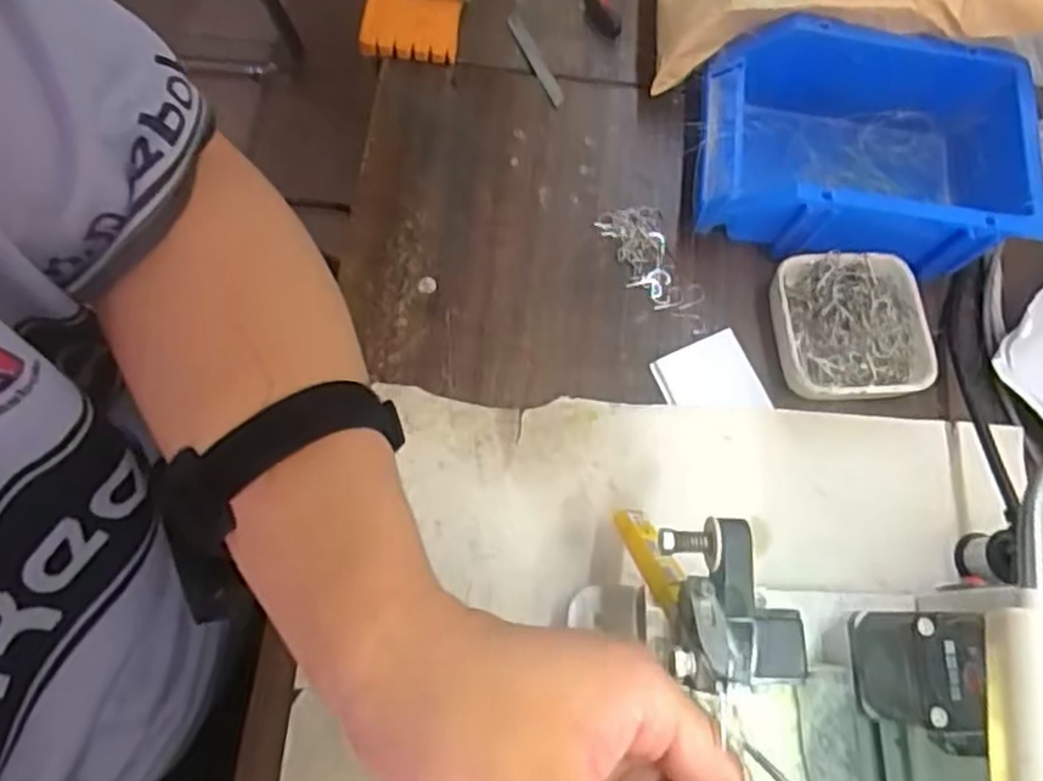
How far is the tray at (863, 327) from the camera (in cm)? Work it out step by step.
Endpoints: (772, 327), (929, 327)
Real size ~ 8.8 cm
Size in pixels = 929 - 772 = 157 px
Focal length ~ 810 px
Depth = focal length * real size / size in pixels = 810 * 8.8 / 157 = 45.4 cm
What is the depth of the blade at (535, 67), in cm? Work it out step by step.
Endpoints: (510, 16), (561, 106)
Real size ~ 6.9 cm
Size in pixels = sqrt((561 - 510)**2 + (106 - 16)**2) = 103 px
Depth = focal length * real size / size in pixels = 810 * 6.9 / 103 = 54.3 cm
